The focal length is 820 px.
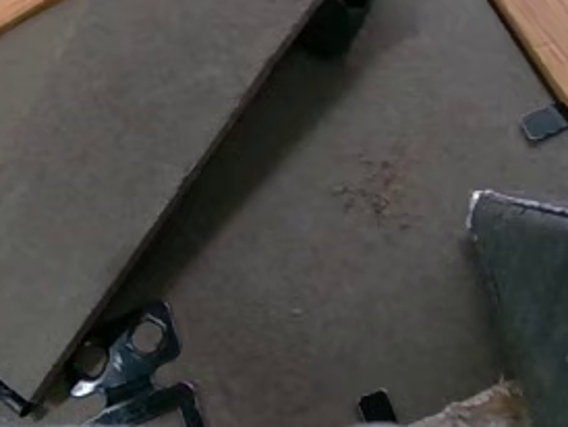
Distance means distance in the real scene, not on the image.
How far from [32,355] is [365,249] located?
0.052 meters

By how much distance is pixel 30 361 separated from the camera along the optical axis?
12.0 centimetres

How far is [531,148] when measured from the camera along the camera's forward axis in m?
0.121

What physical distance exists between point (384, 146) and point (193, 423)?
0.049 meters

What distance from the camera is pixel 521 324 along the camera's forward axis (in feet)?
0.321

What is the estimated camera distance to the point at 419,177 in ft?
0.397

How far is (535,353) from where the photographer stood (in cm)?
9.5

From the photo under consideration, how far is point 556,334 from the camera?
3.54 inches

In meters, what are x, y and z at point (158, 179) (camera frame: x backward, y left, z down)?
(-0.120, 0.019, -0.005)

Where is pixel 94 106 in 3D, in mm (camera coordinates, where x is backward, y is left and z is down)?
(-127, 30, -17)

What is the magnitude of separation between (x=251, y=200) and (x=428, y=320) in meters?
0.033

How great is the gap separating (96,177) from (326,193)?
3.5 centimetres

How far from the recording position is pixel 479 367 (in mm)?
107

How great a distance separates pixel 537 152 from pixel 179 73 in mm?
53

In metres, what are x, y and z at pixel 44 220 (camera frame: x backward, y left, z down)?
(-0.126, 0.038, 0.001)

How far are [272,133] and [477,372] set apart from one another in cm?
4.8

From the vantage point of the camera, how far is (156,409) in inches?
4.70

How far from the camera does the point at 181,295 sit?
0.411 feet
